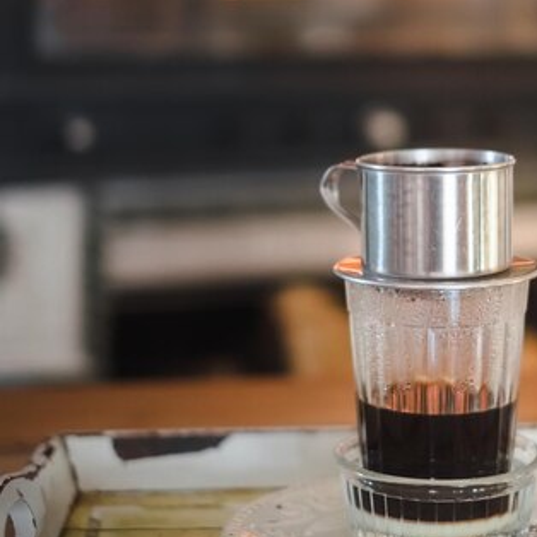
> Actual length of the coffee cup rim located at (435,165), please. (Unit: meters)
0.063 m
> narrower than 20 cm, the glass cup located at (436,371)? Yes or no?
Yes
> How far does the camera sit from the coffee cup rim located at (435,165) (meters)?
0.832 m
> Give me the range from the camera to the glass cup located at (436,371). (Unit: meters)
0.827 m
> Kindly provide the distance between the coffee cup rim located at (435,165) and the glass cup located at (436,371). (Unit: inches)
3.2 in
